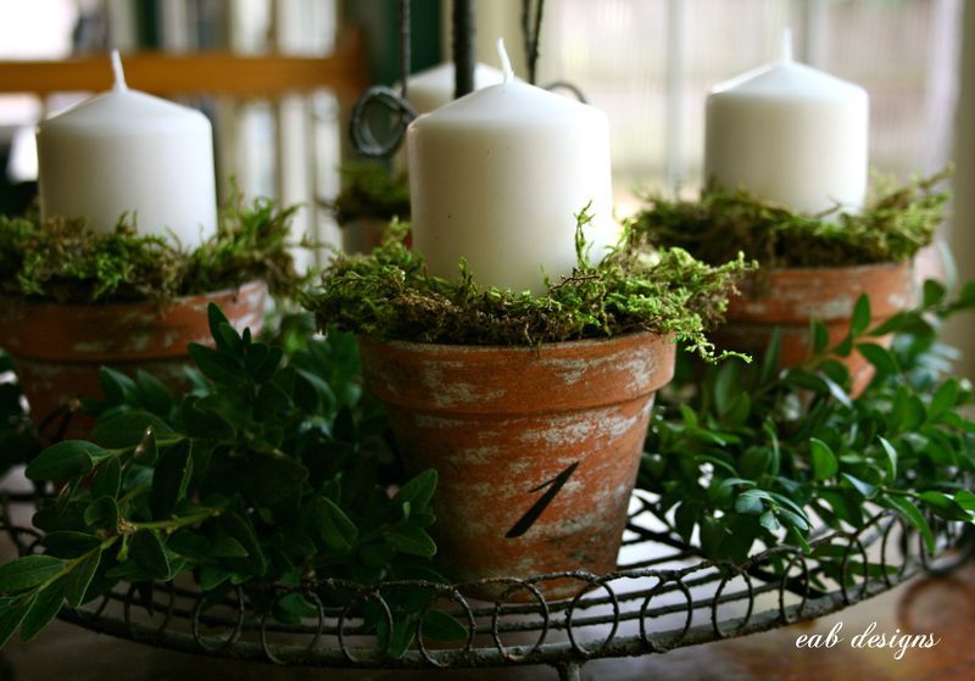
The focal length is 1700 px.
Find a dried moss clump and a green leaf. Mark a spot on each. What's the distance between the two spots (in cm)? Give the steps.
Dried moss clump: pixel (524, 318), depth: about 58.0 cm
Green leaf: pixel (128, 429), depth: about 60.8 cm
Gap across the image: about 14.7 cm
Depth gap = 60.8 - 58.0 = 2.8 cm
Total distance = sqrt(gap across the image^2 + depth gap^2) = sqrt(14.7^2 + 2.8^2) = 15.0 cm
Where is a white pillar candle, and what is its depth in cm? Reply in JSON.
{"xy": [510, 183], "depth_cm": 60.7}
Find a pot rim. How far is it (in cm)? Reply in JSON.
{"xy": [517, 349], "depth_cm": 58.0}
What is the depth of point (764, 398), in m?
0.72
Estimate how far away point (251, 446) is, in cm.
62.4
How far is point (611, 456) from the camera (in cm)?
62.0
